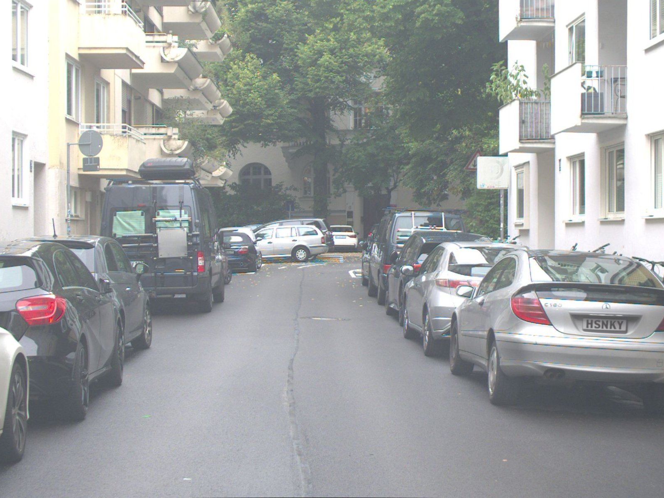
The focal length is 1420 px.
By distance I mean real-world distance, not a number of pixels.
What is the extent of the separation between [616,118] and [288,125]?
153 ft

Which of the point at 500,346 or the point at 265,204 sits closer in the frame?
the point at 500,346

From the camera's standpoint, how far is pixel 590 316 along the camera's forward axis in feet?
40.5

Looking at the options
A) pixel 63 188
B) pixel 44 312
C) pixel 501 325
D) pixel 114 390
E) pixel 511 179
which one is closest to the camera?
pixel 44 312

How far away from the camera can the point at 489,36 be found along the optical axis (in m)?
46.6

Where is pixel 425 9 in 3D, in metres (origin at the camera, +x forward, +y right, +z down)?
(45.40, 2.98, -7.59)

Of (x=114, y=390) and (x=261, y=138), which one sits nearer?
(x=114, y=390)

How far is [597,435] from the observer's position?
1149 centimetres

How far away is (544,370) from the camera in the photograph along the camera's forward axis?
12.3 m

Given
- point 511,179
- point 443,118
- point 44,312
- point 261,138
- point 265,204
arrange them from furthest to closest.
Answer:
point 265,204, point 261,138, point 443,118, point 511,179, point 44,312

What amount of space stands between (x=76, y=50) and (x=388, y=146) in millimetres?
40265

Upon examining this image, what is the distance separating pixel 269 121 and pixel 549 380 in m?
57.8

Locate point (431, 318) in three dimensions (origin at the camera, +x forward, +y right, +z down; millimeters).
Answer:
(19120, 1342, 931)

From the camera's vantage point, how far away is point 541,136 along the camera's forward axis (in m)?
31.1

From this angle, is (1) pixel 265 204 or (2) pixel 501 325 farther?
(1) pixel 265 204

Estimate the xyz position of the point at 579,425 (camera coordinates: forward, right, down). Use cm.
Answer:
(1211, 211, 149)

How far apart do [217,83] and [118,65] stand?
1469 centimetres

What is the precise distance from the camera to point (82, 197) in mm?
32176

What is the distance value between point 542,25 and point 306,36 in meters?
40.0

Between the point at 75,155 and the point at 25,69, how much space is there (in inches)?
167

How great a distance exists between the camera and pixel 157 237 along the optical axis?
2511cm

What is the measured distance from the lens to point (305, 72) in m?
72.5

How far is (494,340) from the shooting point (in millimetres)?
13682
